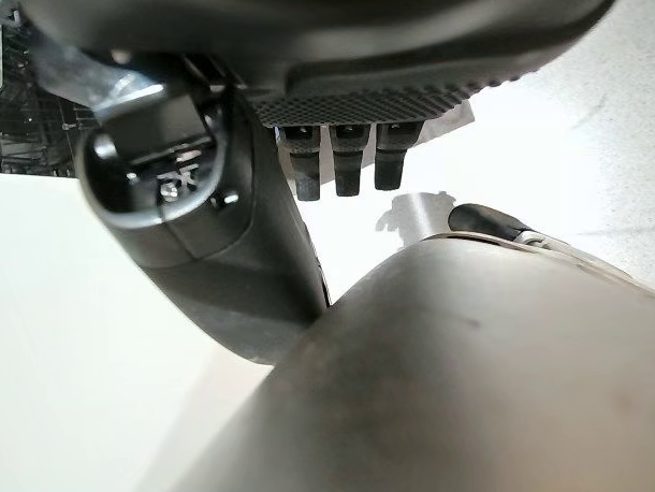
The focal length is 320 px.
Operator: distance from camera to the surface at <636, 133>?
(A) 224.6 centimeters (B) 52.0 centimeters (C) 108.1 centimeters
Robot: (B) 52.0 centimeters
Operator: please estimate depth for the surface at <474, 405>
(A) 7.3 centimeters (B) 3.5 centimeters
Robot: (A) 7.3 centimeters
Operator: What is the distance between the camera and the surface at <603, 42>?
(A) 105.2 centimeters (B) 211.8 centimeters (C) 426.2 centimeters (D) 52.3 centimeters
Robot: (D) 52.3 centimeters
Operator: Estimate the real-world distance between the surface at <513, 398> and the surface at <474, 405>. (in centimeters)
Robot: 1.1 centimeters
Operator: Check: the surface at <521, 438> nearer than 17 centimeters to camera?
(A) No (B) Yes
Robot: (B) Yes
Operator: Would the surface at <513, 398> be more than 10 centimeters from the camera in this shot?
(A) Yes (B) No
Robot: (B) No
